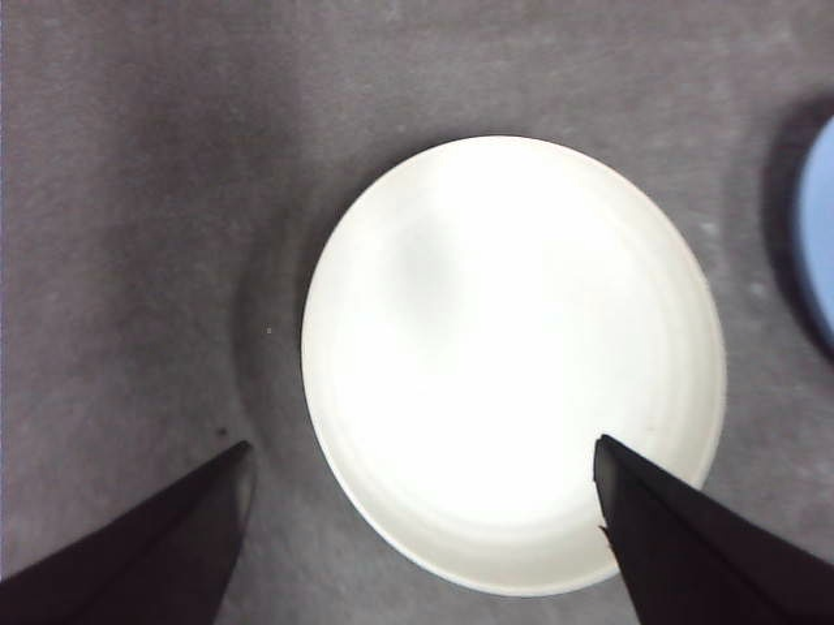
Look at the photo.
**In the wrist camera image, what side-to-side and up-down translation aligns the tool tip with the blue plate located at (815, 208) in millimeters?**
217 millimeters right, then 9 millimeters up

**From fingertips to the white plate located at (508, 311), what's the distance in millimeters?**
Roughly 178 millimeters

**Along the approach direction, how far must the gripper still advance to reach the blue plate located at (815, 208) in millimeters?**
Roughly 228 millimeters

